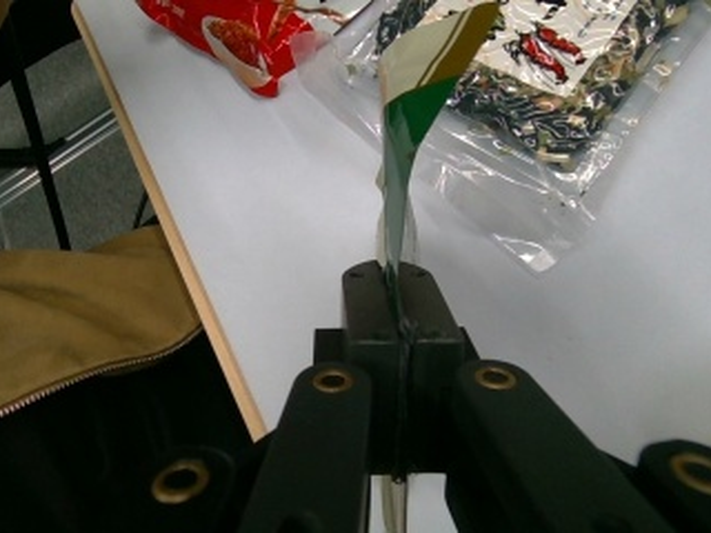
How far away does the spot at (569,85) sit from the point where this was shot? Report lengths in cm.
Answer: 25.8 cm, roughly.
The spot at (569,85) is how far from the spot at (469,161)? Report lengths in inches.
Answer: They're about 2.6 in apart.
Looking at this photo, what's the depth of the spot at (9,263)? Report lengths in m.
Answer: Roughly 0.375 m.
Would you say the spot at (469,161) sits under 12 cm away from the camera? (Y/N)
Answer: N
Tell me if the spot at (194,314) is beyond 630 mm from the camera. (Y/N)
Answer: N
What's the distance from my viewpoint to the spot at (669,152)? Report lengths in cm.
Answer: Looks like 24.8 cm.
